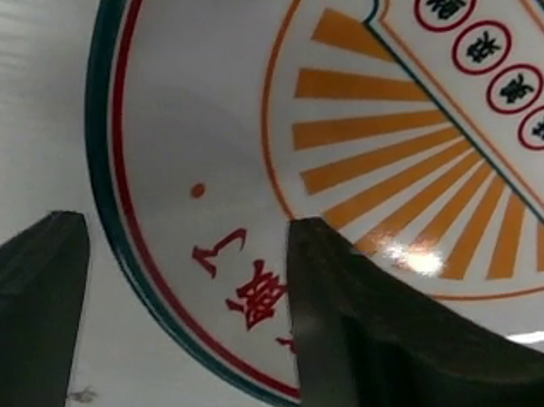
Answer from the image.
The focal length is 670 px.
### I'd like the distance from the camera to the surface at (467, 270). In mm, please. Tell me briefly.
The distance from the camera to the surface at (467, 270) is 184 millimetres.

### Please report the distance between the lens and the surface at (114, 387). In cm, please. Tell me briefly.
In this image, the depth of the surface at (114, 387) is roughly 21.2 centimetres.

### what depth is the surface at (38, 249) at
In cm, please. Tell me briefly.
Along the camera's viewing axis, the surface at (38, 249) is 11.2 centimetres out.

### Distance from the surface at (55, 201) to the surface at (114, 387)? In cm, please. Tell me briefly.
The surface at (55, 201) lies at a distance from the surface at (114, 387) of about 7.5 centimetres.

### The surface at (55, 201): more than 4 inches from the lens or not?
Yes.

